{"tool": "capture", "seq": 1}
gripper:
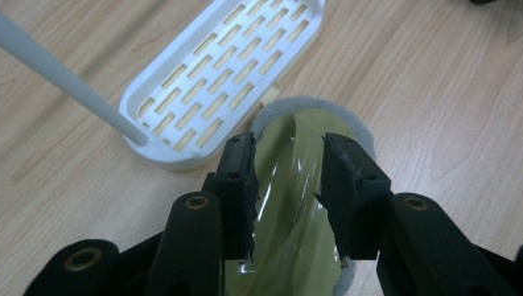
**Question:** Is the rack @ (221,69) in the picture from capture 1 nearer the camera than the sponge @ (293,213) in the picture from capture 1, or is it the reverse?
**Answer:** the sponge

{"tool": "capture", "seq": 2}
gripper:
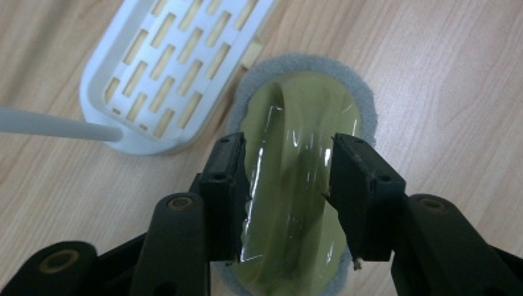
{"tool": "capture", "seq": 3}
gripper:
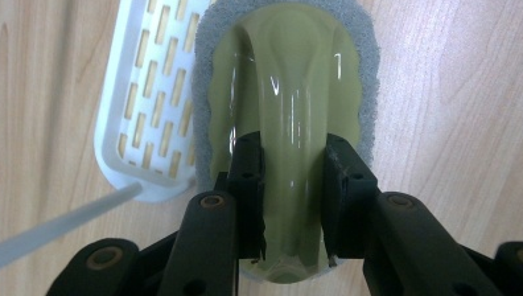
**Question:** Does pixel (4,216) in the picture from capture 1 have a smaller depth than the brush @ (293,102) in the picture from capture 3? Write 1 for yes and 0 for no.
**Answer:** 0

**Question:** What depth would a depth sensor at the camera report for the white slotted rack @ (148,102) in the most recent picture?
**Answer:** roughly 17.2 cm

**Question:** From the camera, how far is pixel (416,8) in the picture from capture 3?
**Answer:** roughly 15.7 cm

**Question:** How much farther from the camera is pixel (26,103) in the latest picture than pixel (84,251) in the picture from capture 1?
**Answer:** 13.8 cm

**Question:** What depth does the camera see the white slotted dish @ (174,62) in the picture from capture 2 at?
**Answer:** roughly 16.2 cm

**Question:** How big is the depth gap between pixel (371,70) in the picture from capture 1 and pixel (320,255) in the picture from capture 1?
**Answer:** roughly 6.9 cm

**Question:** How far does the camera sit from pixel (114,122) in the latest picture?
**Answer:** roughly 17.0 cm

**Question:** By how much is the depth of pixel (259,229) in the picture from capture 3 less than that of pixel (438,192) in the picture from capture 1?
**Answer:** 10.3 cm

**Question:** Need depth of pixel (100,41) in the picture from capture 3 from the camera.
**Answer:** roughly 18.3 cm

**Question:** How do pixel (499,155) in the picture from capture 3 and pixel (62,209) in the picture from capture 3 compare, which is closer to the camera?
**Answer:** pixel (499,155) in the picture from capture 3

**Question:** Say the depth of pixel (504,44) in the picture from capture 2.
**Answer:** roughly 17.0 cm

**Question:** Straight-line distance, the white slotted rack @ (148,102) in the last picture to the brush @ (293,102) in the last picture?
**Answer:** roughly 11.3 cm

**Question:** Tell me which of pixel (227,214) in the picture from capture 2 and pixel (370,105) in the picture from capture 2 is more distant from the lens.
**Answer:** pixel (370,105) in the picture from capture 2

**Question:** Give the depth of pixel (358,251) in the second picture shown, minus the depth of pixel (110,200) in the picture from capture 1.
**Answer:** -10.5 cm

